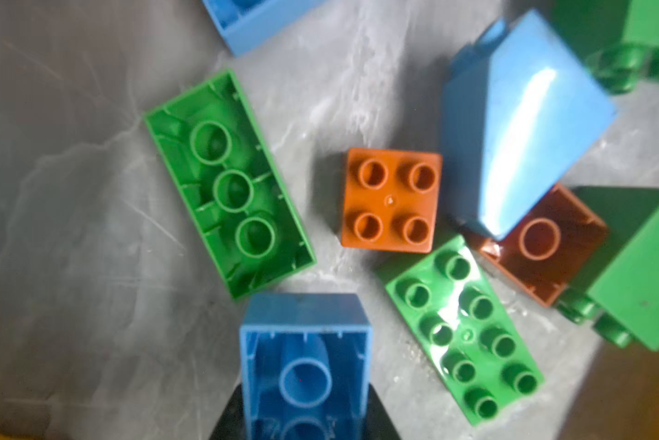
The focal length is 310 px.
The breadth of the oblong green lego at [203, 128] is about 0.032 m.
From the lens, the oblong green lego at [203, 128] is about 0.100 m away.
